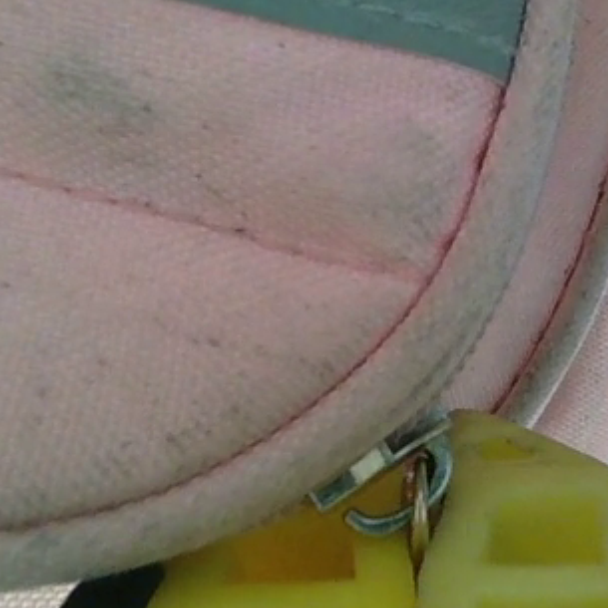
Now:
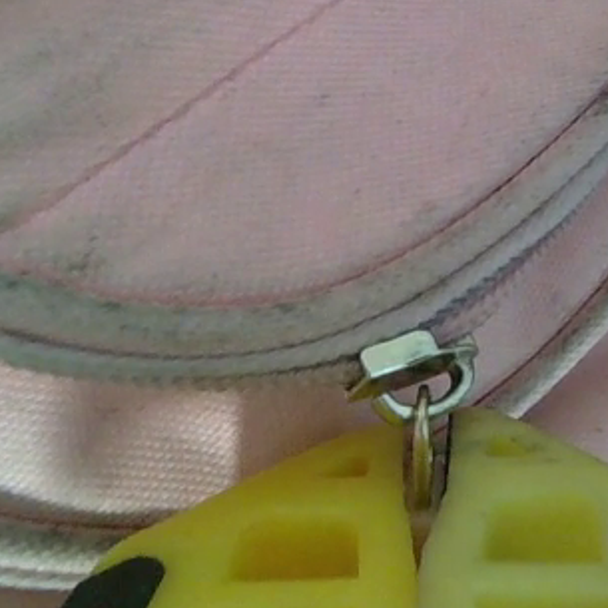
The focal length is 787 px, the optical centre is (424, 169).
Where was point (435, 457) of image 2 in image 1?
on the gripper
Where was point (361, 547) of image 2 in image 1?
on the gripper
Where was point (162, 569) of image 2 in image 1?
on the gripper
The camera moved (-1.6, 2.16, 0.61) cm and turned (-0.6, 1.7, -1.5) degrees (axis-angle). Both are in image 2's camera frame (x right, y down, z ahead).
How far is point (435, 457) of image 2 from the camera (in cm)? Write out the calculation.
Match in image 1: it moves with the camera, so can't triangulate
Depth: about 8.0 cm
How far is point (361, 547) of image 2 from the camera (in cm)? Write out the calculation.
Match in image 1: it moves with the camera, so can't triangulate
Depth: about 6.7 cm
